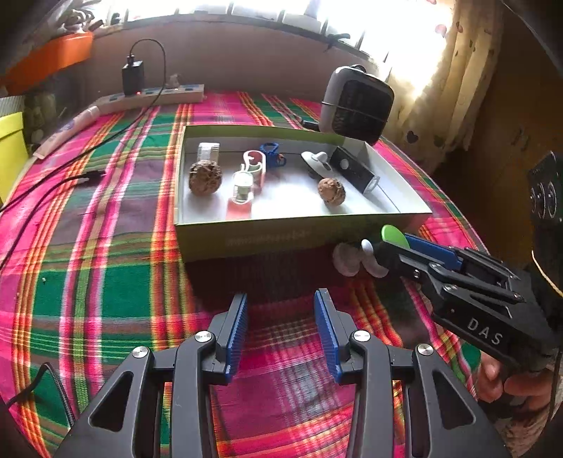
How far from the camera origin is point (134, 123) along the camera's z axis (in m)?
0.25

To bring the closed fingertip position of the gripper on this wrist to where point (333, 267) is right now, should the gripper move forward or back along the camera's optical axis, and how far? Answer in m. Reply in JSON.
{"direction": "forward", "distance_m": 0.031}

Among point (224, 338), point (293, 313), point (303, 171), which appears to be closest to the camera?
point (224, 338)

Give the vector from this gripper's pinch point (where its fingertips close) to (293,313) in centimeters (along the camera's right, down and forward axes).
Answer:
(0.8, 1.2, 0.1)

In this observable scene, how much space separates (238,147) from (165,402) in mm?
242

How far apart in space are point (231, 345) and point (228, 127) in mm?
211

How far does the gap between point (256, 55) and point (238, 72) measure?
69mm

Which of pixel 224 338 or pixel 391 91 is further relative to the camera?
pixel 391 91

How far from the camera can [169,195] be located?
0.552ft

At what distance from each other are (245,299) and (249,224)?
0.04 m

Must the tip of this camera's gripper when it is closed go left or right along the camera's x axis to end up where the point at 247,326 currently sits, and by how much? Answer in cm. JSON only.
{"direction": "left", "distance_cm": 2.0}

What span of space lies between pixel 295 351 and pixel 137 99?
470mm

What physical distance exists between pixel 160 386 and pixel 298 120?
0.43m

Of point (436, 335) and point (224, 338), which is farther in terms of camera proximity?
point (436, 335)

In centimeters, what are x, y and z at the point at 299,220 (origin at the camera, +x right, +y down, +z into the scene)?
(1.1, -1.2, 13.2)

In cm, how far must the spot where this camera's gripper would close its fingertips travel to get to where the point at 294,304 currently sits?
1.2

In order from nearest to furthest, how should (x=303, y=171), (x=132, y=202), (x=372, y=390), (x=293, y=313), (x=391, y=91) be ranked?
(x=372, y=390)
(x=293, y=313)
(x=132, y=202)
(x=303, y=171)
(x=391, y=91)

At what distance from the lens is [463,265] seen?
0.12 metres

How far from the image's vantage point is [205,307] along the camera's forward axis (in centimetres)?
12.0

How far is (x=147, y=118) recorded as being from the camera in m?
0.27

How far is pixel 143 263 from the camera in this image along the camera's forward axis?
0.12m

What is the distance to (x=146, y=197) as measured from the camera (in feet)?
0.53

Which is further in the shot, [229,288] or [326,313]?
[229,288]

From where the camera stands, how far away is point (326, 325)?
3.36 inches

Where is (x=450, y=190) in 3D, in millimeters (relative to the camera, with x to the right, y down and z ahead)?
(820, -241, 803)

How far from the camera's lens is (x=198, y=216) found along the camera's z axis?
159 millimetres

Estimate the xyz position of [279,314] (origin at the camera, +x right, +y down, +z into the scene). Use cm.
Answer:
(-0.2, 4.6, 12.9)
